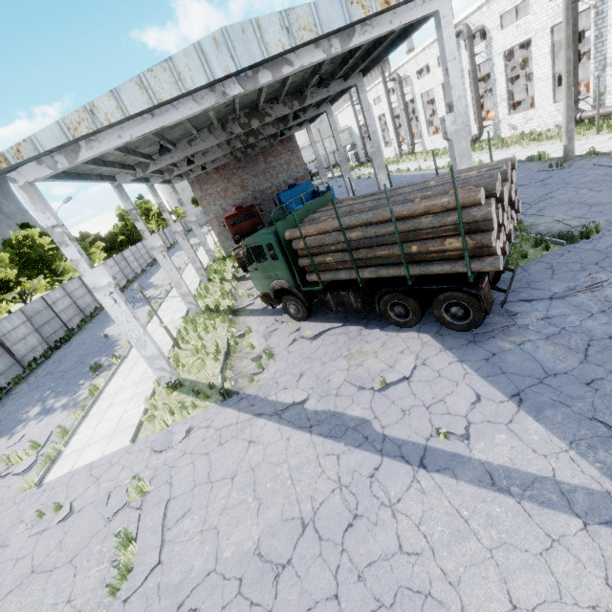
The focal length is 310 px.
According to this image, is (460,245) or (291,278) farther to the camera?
(291,278)

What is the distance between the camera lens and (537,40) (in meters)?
23.7

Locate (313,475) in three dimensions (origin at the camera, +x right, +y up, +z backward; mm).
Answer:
(143, -3389, -6109)

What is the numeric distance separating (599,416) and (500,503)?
229cm

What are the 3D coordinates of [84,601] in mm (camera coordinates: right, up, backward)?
(-4072, -5444, -5629)

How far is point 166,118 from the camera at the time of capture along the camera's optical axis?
8594mm

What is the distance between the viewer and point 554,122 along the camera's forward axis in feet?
78.9

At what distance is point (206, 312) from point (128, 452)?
341 inches

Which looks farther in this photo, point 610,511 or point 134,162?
point 134,162

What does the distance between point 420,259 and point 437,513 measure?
5305mm

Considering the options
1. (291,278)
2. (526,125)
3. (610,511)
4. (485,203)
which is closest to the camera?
(610,511)

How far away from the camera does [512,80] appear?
4553 centimetres

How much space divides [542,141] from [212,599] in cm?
3124

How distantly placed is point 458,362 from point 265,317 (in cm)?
854

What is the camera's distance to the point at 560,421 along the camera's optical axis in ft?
17.2

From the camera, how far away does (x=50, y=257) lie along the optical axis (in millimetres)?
33250

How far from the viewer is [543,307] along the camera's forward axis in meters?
7.77

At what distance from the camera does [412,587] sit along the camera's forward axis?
162 inches

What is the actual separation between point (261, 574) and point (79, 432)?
31.9 ft

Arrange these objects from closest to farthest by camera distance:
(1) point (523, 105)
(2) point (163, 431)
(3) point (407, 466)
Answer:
(3) point (407, 466) → (2) point (163, 431) → (1) point (523, 105)

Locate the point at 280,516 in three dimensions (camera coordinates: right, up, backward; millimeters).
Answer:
(-466, -3881, -5633)

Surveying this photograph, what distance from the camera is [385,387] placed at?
7.41 metres
